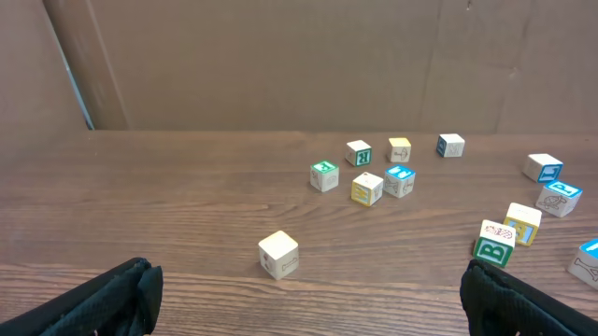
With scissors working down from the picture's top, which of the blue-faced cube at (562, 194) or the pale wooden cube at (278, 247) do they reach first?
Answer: the blue-faced cube
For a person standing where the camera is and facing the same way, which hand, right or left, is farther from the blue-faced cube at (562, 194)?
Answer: left
